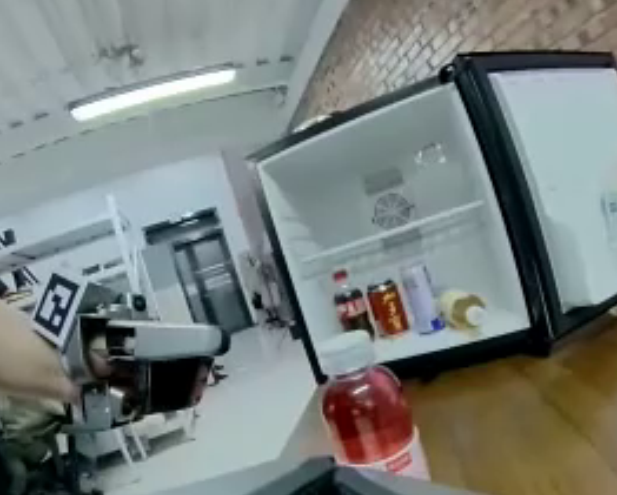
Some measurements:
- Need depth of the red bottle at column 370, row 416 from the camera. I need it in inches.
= 9.0
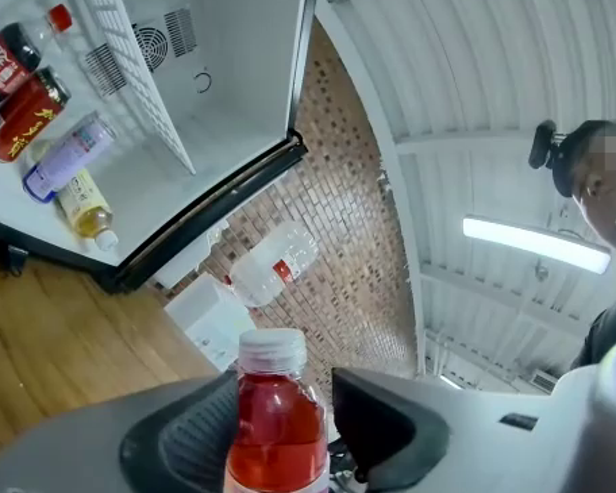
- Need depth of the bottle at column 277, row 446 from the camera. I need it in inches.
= 3.1
